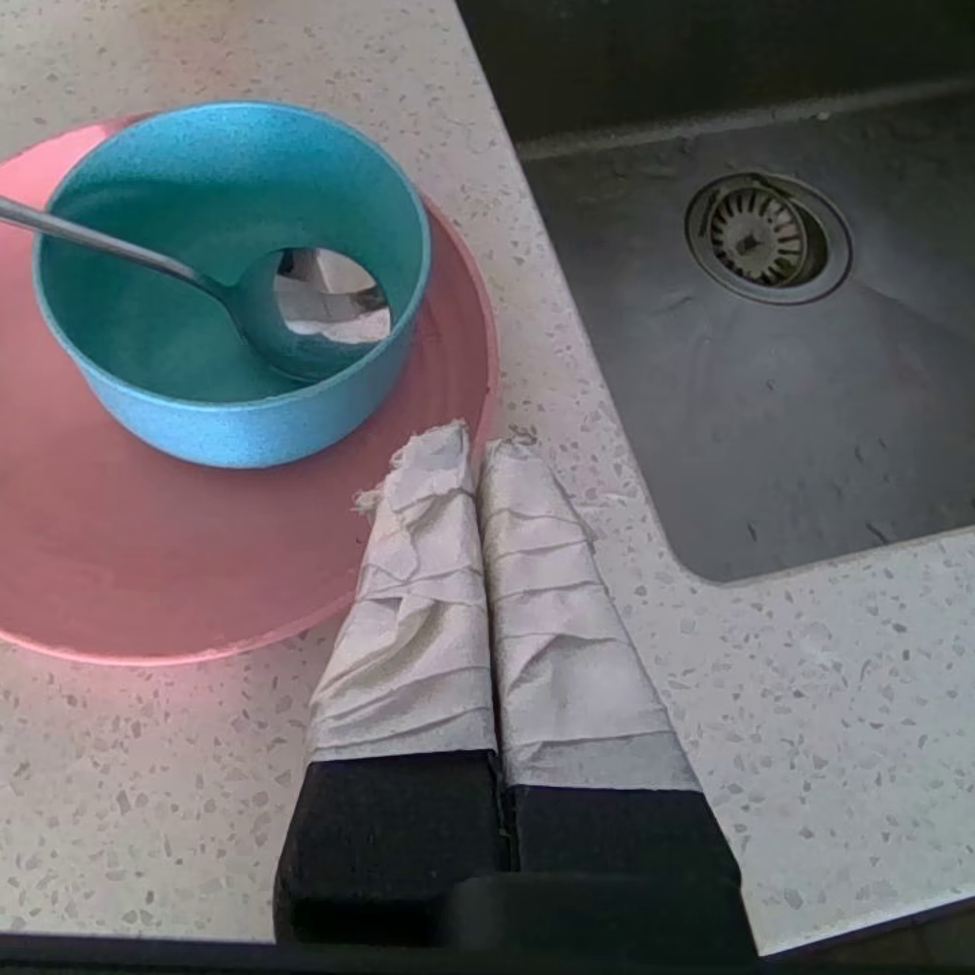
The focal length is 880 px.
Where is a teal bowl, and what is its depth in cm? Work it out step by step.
Location: (230, 180)
Endpoints: (179, 457), (274, 103)
Apparent size = √((274 - 179)² + (457 - 103)²) = 367 px
Real size ≈ 12.0 cm
Depth = focal length × real size / apparent size = 880 × 12.0 / 367 = 28.8 cm
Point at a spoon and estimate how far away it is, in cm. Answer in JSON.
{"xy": [308, 306], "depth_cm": 27.3}
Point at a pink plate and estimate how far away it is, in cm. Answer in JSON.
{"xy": [115, 553], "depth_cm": 26.4}
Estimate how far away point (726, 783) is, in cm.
26.1
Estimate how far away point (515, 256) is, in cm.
33.4
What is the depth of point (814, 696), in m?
0.27
